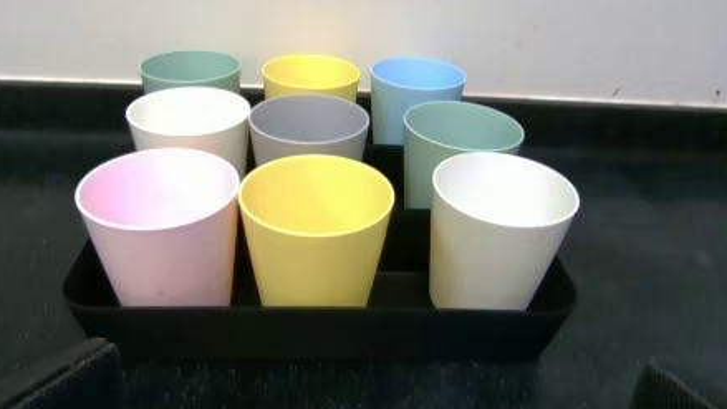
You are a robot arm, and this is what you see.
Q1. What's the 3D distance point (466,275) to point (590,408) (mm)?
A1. approximately 91 mm

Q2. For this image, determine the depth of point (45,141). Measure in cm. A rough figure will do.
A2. approximately 47 cm

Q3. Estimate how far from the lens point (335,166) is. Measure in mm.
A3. approximately 285 mm

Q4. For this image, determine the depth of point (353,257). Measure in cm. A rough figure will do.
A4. approximately 24 cm

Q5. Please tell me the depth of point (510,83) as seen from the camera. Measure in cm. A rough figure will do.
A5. approximately 49 cm

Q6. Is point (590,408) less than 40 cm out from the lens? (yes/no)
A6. yes

